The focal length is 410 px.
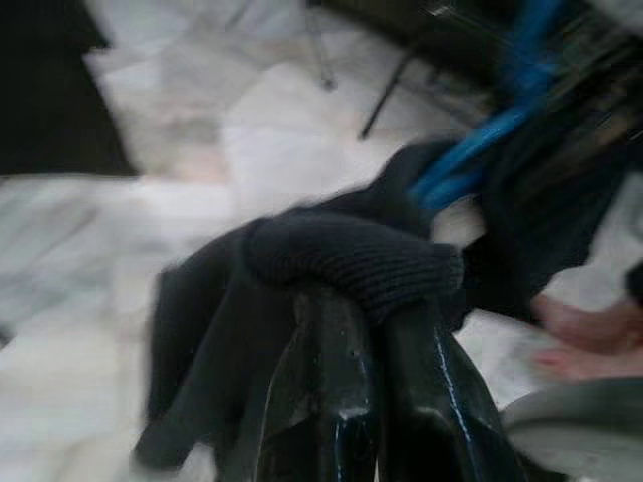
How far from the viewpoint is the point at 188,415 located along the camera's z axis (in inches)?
6.31

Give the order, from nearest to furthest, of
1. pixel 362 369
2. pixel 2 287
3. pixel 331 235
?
pixel 362 369 → pixel 331 235 → pixel 2 287

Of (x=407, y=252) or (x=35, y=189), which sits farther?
(x=35, y=189)

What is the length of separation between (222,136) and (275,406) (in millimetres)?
1115

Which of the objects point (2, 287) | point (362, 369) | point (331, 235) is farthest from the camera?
point (2, 287)

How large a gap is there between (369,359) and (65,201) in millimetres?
1049

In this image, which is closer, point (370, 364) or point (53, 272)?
point (370, 364)

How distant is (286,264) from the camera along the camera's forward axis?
9.0 cm

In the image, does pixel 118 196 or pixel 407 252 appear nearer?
pixel 407 252

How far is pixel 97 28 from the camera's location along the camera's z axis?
0.55 meters

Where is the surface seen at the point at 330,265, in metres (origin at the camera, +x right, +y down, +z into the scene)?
(0.001, 0.005, 0.080)

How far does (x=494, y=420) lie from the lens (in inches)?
2.39

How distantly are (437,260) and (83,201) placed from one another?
1029 millimetres

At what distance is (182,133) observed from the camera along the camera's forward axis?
1.08 meters

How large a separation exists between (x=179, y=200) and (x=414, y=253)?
0.96 m

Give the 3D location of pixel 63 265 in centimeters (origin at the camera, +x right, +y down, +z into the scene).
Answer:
(-54.7, 5.2, 84.8)

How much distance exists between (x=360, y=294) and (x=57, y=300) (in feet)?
3.04

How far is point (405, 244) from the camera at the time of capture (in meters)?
0.08

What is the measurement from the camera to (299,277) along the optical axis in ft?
0.28

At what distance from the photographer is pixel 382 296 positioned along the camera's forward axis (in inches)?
2.88

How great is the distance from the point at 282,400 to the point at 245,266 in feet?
0.16

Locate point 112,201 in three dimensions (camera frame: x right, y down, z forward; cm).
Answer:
(-49.2, -9.1, 93.6)

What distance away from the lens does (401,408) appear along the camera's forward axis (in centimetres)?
6.1
